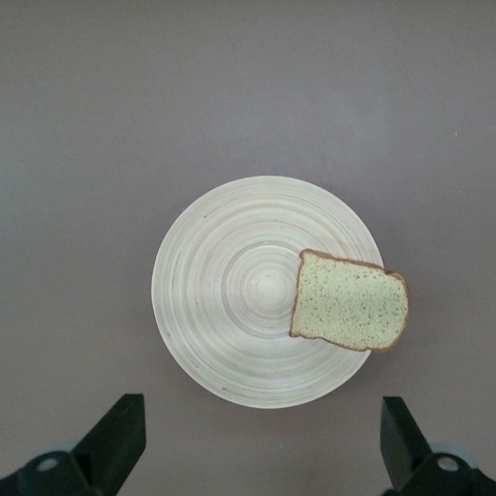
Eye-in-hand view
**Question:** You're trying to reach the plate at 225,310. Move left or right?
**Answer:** left

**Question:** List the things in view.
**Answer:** Bread slice, round plate, two gripper fingers, grey surface.

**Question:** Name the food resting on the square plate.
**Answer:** The plate is round; it holds bread.

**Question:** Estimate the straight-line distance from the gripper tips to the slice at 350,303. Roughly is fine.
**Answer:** approx. 342 mm

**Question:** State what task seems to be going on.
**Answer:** Placing bread on a plate, or picking it up.

